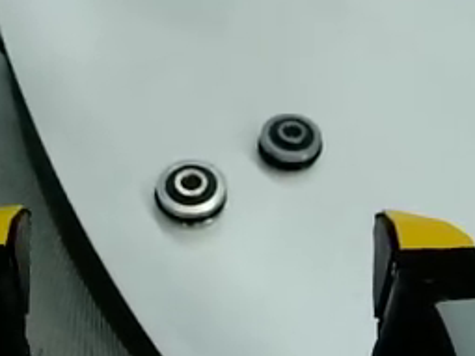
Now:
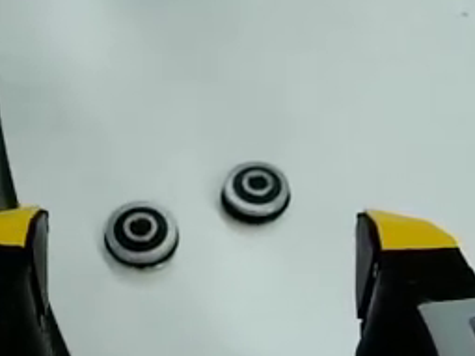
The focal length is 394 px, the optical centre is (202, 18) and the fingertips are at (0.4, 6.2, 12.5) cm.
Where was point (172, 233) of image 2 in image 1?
[221, 186]
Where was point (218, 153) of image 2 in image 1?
[241, 114]
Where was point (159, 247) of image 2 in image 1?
[210, 201]
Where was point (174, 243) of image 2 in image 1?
[223, 195]
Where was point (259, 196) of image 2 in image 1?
[295, 144]
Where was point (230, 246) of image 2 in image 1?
[271, 195]
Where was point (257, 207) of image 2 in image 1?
[294, 154]
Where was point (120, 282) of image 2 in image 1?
[173, 240]
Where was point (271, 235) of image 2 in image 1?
[307, 182]
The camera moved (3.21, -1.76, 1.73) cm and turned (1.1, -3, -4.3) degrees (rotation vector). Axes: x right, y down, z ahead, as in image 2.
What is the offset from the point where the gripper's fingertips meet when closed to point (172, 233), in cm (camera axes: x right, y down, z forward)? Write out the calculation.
In image 1: (221, 186)
Lens distortion: too large to triangulate
Estimated depth ≈ 20.0 cm
Right of the camera ≈ -1.7 cm
Down from the camera ≈ 12.3 cm
From the fingertips = (right, down, depth) - fingertips = (-1.7, 12.3, 20.0) - (0.4, 6.2, 12.5) = (-2.1, 6.1, 7.5) cm
Between the fingers? no
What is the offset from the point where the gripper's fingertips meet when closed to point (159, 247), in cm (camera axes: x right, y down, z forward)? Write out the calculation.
In image 1: (210, 201)
Lens distortion: too large to triangulate
Estimated depth ≈ 19.1 cm
Right of the camera ≈ -2.4 cm
Down from the camera ≈ 12.7 cm
From the fingertips = (right, down, depth) - fingertips = (-2.4, 12.7, 19.1) - (0.4, 6.2, 12.5) = (-2.8, 6.5, 6.6) cm
Between the fingers? no
